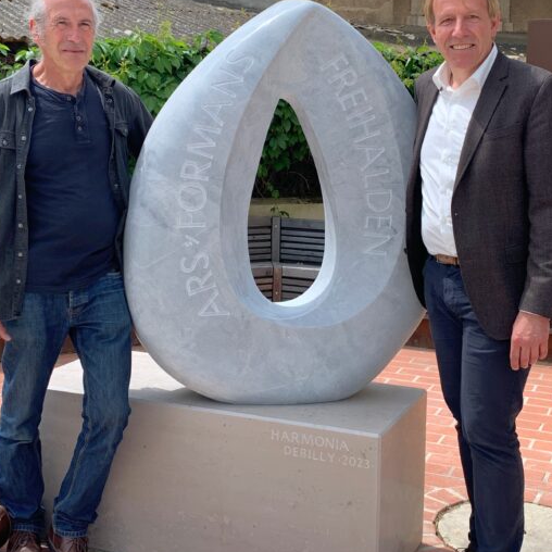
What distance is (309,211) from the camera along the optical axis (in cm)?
861

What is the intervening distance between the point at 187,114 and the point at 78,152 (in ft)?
1.29

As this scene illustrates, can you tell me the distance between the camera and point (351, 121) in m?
3.31

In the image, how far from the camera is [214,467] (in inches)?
125

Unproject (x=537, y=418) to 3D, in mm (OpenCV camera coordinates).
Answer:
(1493, 816, 5125)

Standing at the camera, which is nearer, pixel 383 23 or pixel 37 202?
pixel 37 202

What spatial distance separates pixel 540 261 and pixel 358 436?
838 mm

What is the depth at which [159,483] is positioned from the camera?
329 centimetres

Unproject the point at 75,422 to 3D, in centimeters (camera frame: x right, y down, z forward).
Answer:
(-75, 54, 337)

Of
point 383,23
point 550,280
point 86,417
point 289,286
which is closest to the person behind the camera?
point 550,280

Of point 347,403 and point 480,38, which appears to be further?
point 347,403

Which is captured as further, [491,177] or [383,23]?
[383,23]

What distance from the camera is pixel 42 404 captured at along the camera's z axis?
3277mm

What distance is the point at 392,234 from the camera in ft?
10.8

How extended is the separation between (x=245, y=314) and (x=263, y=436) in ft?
1.42

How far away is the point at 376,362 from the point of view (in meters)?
3.38

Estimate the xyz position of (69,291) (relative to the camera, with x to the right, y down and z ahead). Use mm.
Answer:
(-706, 54, 3091)

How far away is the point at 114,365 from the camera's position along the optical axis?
10.3 feet

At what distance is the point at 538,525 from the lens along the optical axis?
3688mm

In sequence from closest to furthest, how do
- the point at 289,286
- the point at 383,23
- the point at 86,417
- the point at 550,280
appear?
the point at 550,280
the point at 86,417
the point at 289,286
the point at 383,23

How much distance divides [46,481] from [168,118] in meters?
1.47

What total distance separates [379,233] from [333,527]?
41.8 inches

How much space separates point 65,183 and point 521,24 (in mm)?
15768
